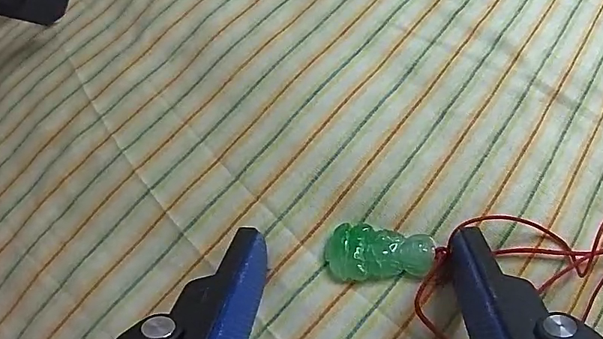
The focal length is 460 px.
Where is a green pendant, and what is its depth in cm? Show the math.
Position in the image: (378, 253)
Opposite edges: (322, 252), (434, 252)
Apparent size = 434 - 322 = 112 px
Physical size: about 3.0 cm
Distance from the camera = focal length * physical size / apparent size = 460 * 3.0 / 112 = 12.3 cm
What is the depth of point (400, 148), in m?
0.14
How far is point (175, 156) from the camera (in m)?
0.14
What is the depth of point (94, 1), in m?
0.17
